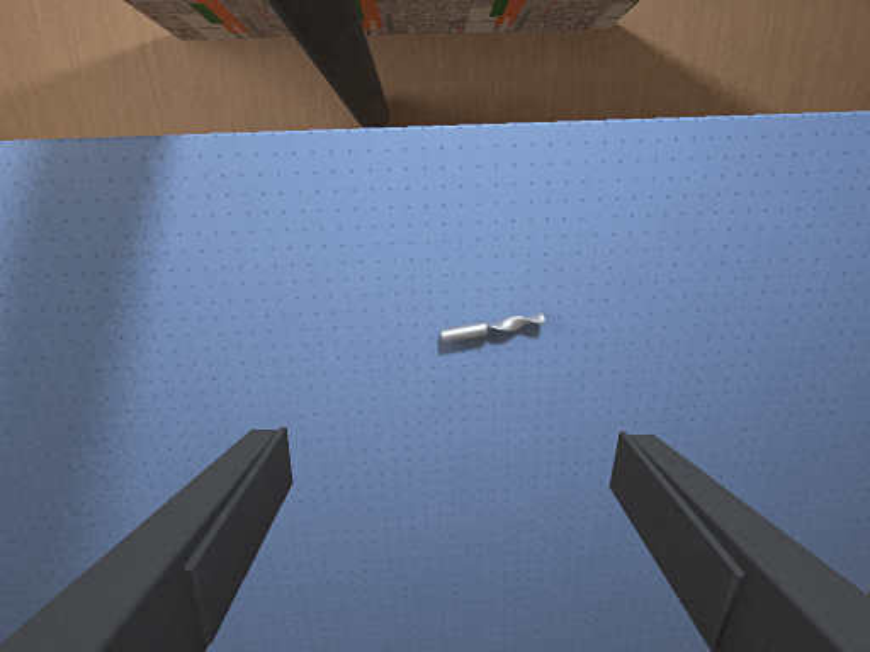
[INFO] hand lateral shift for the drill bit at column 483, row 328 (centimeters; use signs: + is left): -3.6
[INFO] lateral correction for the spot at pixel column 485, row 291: right
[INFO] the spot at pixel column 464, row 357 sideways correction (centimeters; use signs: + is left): -2.2
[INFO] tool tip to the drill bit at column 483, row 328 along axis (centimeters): 21.3
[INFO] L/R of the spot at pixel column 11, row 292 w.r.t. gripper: left
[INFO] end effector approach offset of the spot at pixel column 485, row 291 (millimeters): 225
